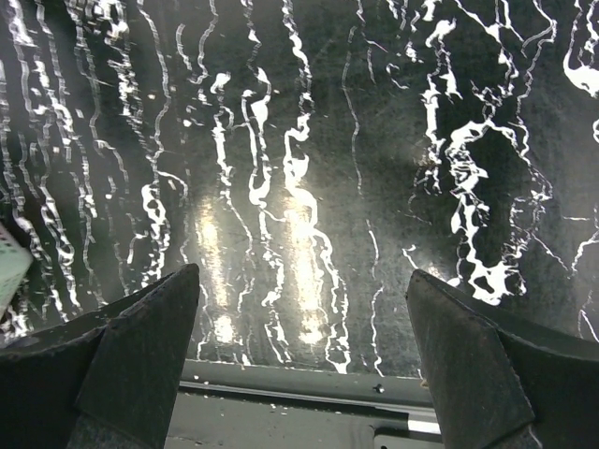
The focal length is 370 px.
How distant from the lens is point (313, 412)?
372 millimetres

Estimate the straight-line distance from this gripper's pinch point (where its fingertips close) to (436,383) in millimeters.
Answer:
63

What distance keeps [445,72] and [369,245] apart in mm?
147

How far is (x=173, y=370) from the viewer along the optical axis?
0.12 metres

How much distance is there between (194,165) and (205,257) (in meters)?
0.10

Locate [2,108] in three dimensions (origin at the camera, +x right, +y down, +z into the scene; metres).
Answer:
(-0.366, -0.146, 0.441)

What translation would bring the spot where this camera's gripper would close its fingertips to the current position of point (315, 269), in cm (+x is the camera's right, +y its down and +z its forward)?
(1.3, 1.9, 19.1)

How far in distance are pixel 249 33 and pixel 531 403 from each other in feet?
1.09

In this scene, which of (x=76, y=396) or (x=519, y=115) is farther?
(x=519, y=115)

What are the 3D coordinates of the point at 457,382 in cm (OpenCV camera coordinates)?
(4.3, 4.3, 10.1)

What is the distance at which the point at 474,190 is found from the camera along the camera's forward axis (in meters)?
0.28

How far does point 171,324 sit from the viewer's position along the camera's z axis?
0.396 feet

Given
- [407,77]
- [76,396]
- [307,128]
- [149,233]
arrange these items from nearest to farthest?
[76,396] < [407,77] < [307,128] < [149,233]

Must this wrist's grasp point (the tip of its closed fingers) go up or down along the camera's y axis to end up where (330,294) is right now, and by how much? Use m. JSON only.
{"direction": "down", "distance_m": 0.041}

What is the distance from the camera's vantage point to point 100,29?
0.37 m

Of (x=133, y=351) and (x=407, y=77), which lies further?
(x=407, y=77)

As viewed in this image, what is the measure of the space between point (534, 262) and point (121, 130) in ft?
1.33

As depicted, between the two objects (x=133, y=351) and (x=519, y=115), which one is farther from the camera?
(x=519, y=115)

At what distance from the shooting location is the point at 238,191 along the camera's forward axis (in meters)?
0.35

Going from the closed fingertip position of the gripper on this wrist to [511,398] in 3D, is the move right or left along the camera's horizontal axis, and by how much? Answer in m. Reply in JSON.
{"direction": "right", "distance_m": 0.044}

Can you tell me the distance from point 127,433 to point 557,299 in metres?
0.30

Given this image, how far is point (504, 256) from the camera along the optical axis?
0.28 meters

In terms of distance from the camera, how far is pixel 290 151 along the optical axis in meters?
0.33

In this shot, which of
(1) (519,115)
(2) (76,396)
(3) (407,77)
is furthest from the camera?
(3) (407,77)

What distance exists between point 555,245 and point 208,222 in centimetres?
30.1

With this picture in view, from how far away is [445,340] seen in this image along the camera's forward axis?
10.9 centimetres

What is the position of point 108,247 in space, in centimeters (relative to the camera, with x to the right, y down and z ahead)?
(-22.9, 2.2, 42.7)
